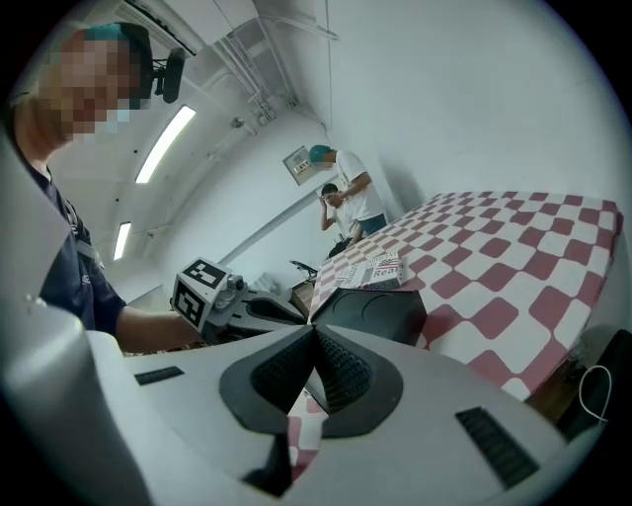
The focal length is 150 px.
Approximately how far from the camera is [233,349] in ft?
0.218

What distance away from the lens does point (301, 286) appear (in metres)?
3.121

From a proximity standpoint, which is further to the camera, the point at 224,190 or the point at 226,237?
the point at 226,237

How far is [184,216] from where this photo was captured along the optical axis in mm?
2803

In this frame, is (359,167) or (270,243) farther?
(270,243)

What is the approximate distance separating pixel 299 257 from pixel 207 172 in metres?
2.630

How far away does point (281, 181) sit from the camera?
2.530m

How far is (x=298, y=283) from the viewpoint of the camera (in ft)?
10.205

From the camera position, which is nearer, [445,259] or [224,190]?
[445,259]

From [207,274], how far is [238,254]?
320.6 cm

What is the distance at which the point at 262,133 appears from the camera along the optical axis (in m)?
2.277

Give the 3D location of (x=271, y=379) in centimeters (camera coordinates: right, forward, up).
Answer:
(-2.3, 6.1, -6.6)

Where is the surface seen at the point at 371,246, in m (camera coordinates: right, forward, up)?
(0.308, 0.798, 0.023)

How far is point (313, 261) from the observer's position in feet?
9.669

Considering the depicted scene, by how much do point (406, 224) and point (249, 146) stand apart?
2.995 m

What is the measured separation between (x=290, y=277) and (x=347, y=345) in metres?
3.095

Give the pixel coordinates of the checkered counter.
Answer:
(513, 268)

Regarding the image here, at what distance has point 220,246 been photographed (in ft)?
9.702
